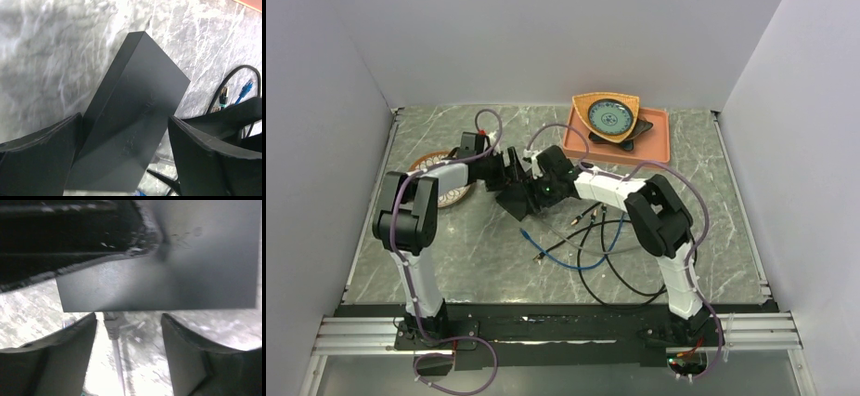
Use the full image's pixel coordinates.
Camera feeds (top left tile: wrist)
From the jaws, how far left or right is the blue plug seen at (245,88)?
Right by 25.2 centimetres
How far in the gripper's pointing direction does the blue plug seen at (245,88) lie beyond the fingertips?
15.7 centimetres
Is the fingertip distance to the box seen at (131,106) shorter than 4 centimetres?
Yes
